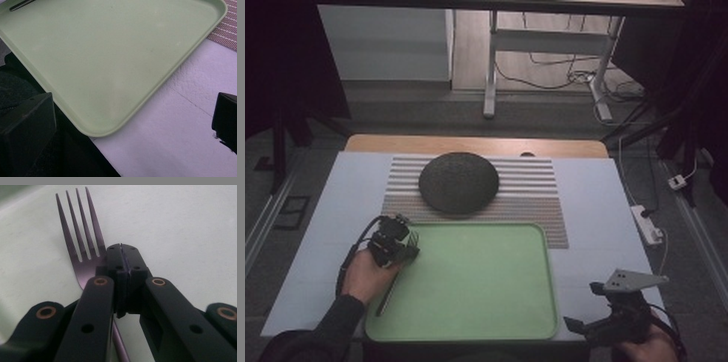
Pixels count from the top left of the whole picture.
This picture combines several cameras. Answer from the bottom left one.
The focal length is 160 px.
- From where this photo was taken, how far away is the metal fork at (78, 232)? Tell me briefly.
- It's roughly 104 millimetres from the lens.
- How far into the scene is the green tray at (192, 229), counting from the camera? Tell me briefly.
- It's about 122 millimetres away.
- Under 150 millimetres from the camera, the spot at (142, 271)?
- Yes
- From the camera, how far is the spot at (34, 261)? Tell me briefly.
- About 97 millimetres from the camera.
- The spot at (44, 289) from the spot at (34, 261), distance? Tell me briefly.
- That's roughly 19 millimetres.
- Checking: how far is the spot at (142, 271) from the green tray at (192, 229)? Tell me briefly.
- Looks like 67 millimetres.
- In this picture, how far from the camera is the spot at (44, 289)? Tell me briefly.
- About 97 millimetres.
